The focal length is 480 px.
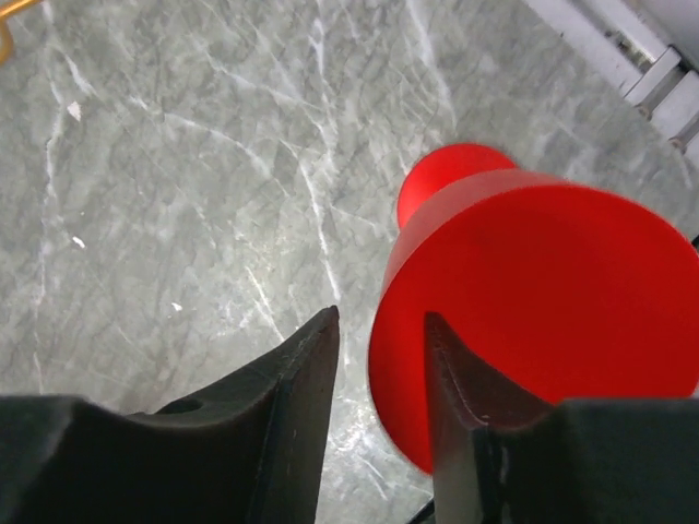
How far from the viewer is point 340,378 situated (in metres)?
0.30

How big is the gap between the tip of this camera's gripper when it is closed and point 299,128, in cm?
15.2

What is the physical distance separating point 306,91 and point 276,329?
141 mm

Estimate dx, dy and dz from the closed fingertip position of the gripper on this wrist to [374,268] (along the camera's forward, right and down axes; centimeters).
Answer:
(13.3, 0.6, -1.4)

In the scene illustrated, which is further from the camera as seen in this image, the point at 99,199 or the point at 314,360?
the point at 99,199

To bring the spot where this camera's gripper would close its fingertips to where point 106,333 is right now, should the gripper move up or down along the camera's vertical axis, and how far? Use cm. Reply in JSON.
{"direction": "down", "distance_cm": 2.7}

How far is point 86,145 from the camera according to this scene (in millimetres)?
279

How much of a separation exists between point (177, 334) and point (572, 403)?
0.991 ft

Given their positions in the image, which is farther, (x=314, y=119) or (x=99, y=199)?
(x=99, y=199)

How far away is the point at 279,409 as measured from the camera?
0.254 feet

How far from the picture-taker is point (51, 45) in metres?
0.27

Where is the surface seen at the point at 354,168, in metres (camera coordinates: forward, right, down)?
(0.267, 0.003, -0.052)

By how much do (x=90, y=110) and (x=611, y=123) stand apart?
0.29 metres

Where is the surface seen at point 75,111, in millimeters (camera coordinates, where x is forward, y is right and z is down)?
(275, -150, -83)

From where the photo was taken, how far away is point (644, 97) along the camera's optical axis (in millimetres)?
255

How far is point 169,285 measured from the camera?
298 mm

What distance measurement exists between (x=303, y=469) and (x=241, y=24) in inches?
9.29

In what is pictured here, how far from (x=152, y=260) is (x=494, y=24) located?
0.770 ft

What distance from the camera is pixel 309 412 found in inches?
3.77

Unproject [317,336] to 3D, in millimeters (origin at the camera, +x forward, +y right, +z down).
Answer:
(116, -7, 18)

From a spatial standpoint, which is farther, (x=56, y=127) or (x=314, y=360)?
(x=56, y=127)

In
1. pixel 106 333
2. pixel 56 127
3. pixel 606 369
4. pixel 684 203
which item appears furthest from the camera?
pixel 106 333

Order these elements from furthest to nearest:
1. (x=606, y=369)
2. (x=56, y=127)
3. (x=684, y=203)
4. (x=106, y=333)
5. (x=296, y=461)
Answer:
(x=106, y=333), (x=56, y=127), (x=684, y=203), (x=606, y=369), (x=296, y=461)

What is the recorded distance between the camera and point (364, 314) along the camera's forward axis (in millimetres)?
290

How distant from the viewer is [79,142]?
27.9cm

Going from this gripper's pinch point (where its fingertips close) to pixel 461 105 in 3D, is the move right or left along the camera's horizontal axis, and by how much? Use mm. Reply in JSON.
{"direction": "right", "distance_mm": 51}

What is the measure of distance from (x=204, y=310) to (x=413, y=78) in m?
0.18
